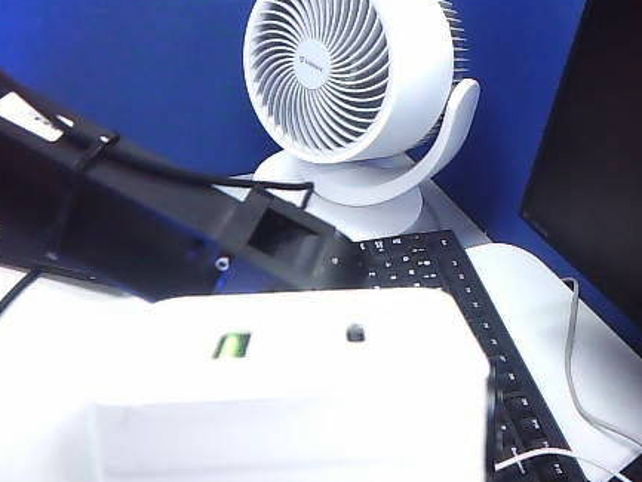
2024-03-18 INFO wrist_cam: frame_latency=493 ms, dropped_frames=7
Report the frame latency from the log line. 493 ms
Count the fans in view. There is one fan.
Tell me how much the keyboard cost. Can't tell its price from a photo.
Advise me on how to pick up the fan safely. Switch it off, then lift by the base.
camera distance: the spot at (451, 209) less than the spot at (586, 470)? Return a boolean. false
